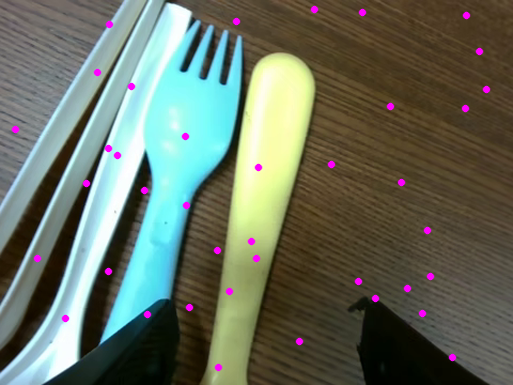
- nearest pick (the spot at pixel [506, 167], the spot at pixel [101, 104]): the spot at pixel [101, 104]
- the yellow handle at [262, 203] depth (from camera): 11.0 centimeters
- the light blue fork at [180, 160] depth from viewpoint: 10.6 centimeters
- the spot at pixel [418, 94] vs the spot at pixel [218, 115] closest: the spot at pixel [218, 115]
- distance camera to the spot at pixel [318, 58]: 12.4 centimeters
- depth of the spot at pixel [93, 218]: 10.2 centimeters
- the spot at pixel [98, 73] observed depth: 10.8 centimeters
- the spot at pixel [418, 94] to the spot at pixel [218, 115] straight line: 7.7 centimeters
